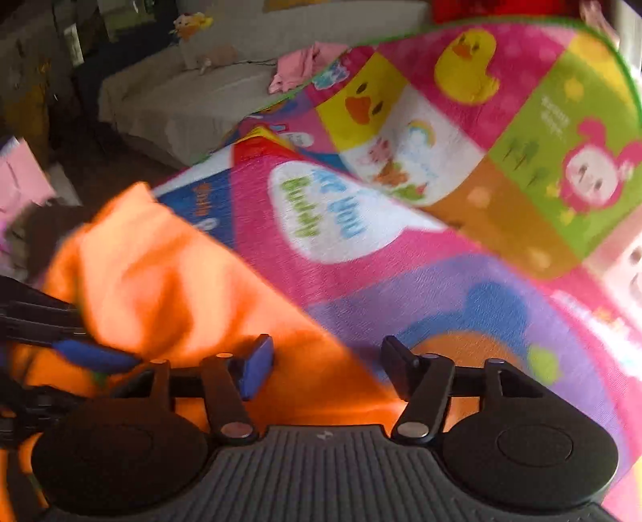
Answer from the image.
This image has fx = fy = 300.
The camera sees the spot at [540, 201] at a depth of 30 centimetres.
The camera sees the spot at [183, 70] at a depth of 157 centimetres.
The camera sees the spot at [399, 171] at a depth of 44 centimetres.
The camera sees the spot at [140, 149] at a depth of 155 centimetres.
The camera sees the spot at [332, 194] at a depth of 25 centimetres.
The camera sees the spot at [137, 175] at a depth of 150 centimetres.
